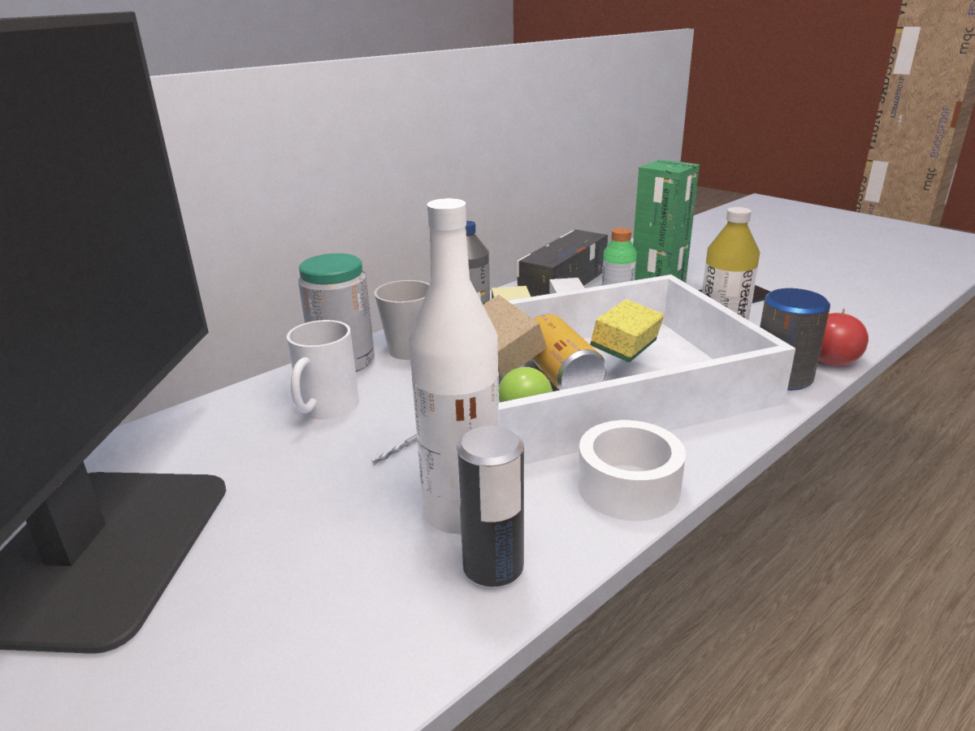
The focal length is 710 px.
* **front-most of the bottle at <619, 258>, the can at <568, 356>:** can
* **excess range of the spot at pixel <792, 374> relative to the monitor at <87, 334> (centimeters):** 24.1
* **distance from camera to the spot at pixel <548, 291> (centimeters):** 111.2
